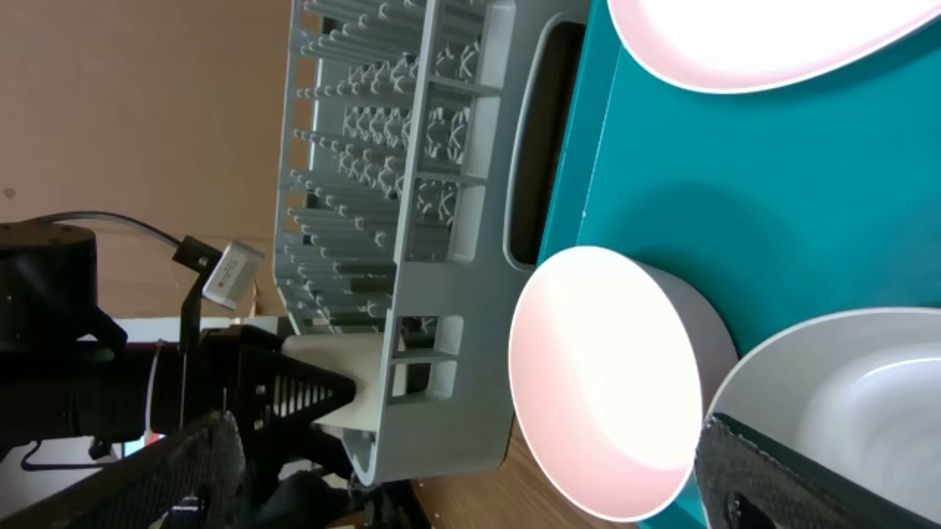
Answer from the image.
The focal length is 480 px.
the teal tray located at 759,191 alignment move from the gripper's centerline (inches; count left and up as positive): (-5, 1)
